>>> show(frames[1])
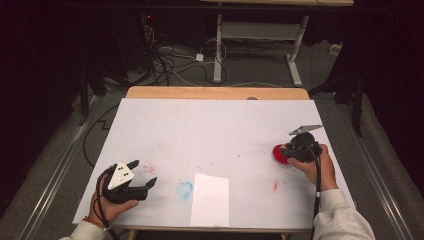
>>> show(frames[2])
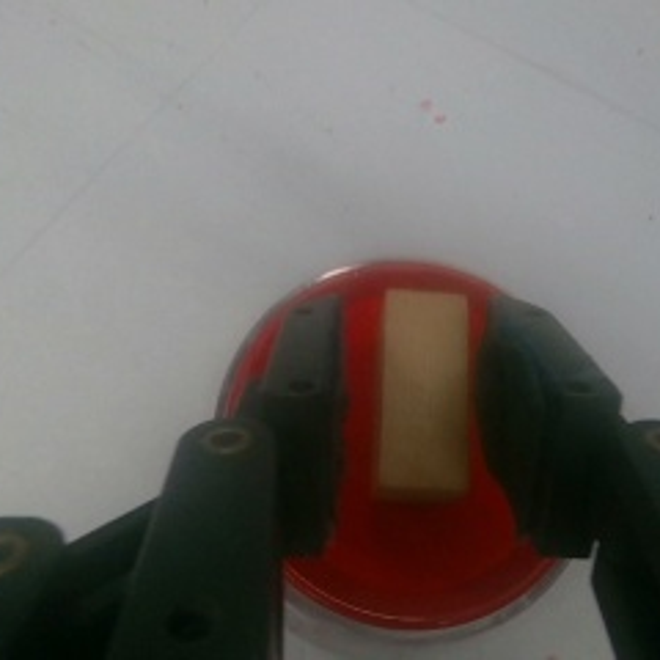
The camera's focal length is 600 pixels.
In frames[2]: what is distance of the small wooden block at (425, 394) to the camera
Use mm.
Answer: 93
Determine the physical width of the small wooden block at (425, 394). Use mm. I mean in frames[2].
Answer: 14
